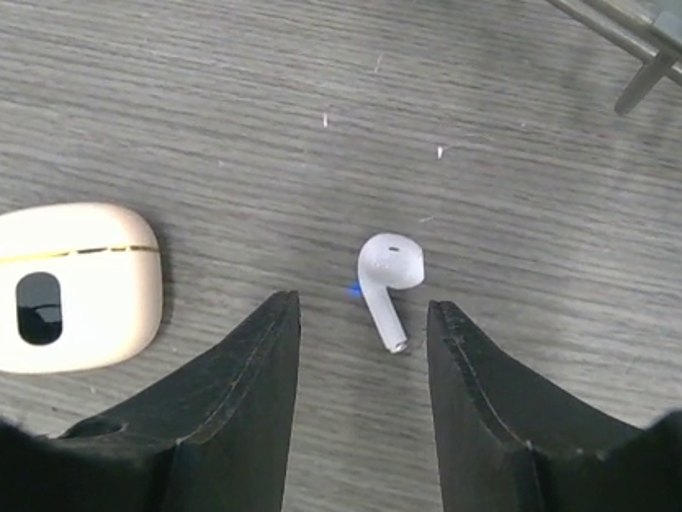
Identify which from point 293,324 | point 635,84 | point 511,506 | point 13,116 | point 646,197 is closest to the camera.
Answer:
point 511,506

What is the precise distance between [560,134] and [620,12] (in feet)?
0.262

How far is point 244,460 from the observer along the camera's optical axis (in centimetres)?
9.6

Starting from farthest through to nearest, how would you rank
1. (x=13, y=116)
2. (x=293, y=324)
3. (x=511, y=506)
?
1. (x=13, y=116)
2. (x=293, y=324)
3. (x=511, y=506)

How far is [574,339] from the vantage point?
173mm

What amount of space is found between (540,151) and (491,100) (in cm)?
2.0

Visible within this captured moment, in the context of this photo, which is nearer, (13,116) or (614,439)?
(614,439)

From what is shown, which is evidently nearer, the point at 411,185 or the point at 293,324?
the point at 293,324

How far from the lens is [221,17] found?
19.4 cm

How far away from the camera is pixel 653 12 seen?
99 millimetres

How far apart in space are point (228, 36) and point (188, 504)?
0.510ft

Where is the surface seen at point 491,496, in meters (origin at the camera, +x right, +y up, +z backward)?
(0.017, -0.027, -0.072)

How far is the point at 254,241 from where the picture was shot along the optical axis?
0.609 ft

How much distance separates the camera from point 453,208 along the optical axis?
0.180 m

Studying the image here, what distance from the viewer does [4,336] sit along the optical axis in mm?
167

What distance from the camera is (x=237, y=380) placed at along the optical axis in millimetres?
99

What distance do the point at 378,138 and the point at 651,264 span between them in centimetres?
8.4

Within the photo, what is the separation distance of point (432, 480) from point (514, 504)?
0.393 ft

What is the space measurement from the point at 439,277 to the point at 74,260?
9.6 cm

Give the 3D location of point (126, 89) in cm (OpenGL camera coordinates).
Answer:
(-6.4, 5.0, -19.5)

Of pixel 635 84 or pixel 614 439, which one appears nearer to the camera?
pixel 614 439

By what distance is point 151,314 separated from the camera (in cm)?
17.3

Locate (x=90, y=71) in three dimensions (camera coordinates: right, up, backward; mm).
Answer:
(-76, 56, -197)
